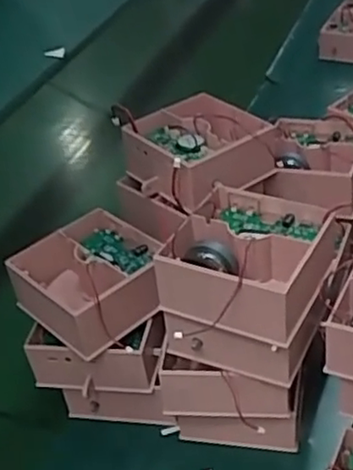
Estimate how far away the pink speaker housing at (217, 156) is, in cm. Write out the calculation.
Edges: (136, 178), (259, 118)
True size ≈ 12.7 cm
Size in the image = sqrt((259 - 136)^2 + (178 - 118)^2) = 137 px
Focal length ≈ 680 px
Distance = focal length * true size / size in the image = 680 * 12.7 / 137 = 63.0 cm
